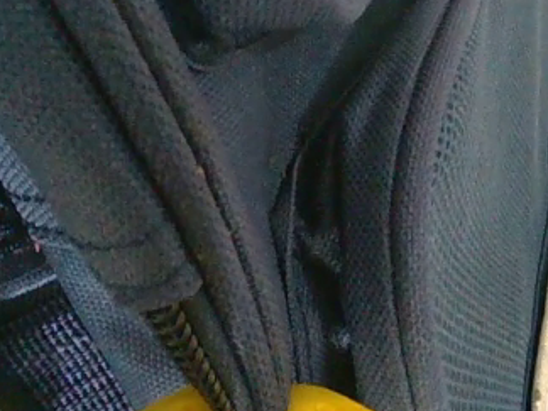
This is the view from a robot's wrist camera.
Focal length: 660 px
[request] What's the depth to the surface at column 266, row 357? (in inches)
[reply] 3 inches
[request] The surface at column 159, row 230 from the surface at column 273, row 371, distance? (in inches)
[reply] 1 inch
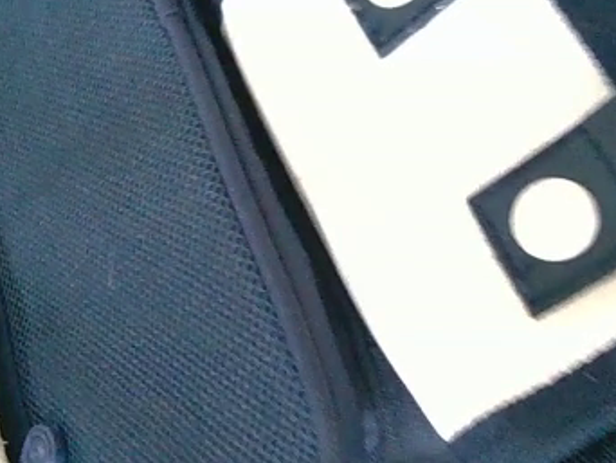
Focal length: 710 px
[request] What's the depth to the surface at column 4, row 145?
Options: 16 inches | 8 inches
[reply] 8 inches
[request] The surface at column 562, row 148 from the surface at column 4, row 145, distance?
Options: 12 inches | 2 inches | 4 inches | 6 inches
[reply] 6 inches
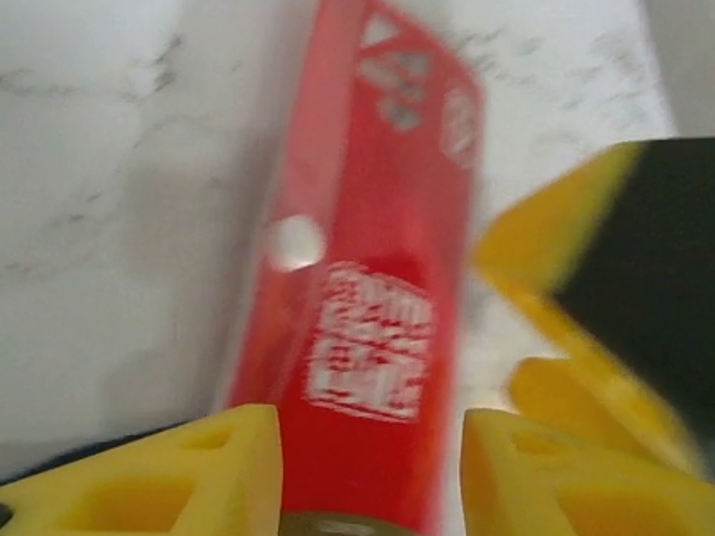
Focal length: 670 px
[request] What's the depth to the surface at column 260, row 320?
Options: 6 inches | 11 inches
[reply] 6 inches
[request] The surface at column 386, row 352 from the surface at column 58, row 180, distance?
Options: 5 inches | 3 inches | 7 inches | 2 inches
[reply] 3 inches
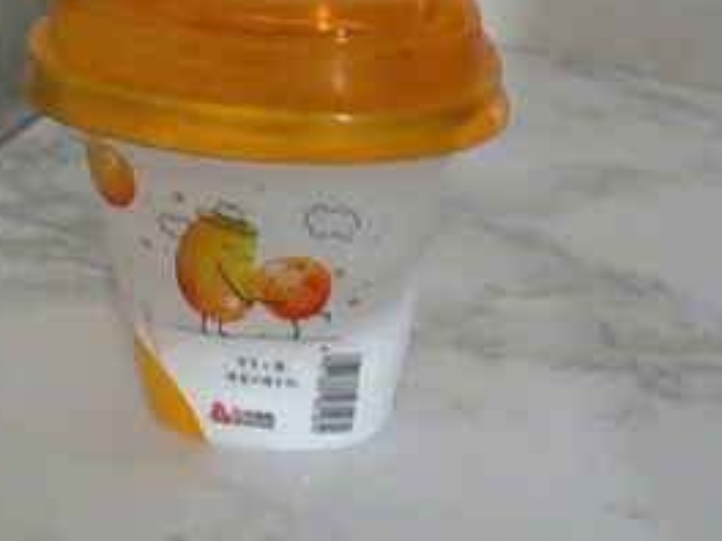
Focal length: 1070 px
[request] What's the depth to the surface at column 597, row 69?
Options: 19 inches | 12 inches
[reply] 19 inches
[request] The surface at column 696, row 419 from the surface at column 261, row 444, distance?
Options: 8 inches | 5 inches
[reply] 5 inches
